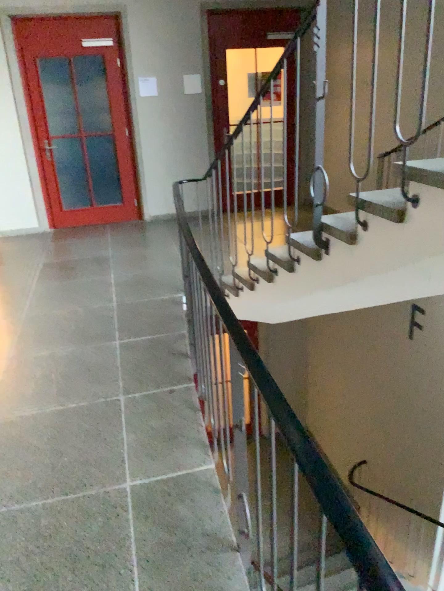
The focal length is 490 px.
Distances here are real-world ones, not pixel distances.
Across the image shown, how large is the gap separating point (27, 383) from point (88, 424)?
631 mm

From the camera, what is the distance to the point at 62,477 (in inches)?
85.3

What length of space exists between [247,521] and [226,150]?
7.57 ft

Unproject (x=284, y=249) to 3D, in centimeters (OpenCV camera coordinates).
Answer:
(37, -23, 285)

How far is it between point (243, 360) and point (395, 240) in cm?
85

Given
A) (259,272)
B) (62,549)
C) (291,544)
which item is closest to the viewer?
(291,544)

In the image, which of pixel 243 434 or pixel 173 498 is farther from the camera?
pixel 173 498

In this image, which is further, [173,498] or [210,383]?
[210,383]

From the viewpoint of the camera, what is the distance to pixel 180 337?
342 cm

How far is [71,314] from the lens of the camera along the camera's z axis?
3824 mm

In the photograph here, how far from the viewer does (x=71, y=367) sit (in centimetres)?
307

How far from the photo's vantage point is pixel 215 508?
1.97 metres

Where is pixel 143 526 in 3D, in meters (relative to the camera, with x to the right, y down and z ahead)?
(-0.30, 0.92, 1.90)

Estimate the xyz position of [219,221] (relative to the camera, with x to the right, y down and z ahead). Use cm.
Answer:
(-1, -50, 366)

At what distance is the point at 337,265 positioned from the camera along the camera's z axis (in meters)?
2.35

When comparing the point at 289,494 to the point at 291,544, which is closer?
the point at 289,494

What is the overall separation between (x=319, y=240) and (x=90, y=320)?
2.01 metres

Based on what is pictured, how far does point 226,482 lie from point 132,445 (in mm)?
577

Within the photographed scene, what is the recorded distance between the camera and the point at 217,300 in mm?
2045

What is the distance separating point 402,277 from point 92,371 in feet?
6.23

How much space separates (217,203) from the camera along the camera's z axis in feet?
11.6

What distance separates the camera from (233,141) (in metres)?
3.13

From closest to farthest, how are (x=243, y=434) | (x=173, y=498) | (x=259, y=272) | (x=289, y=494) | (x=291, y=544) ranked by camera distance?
(x=289, y=494)
(x=291, y=544)
(x=243, y=434)
(x=173, y=498)
(x=259, y=272)
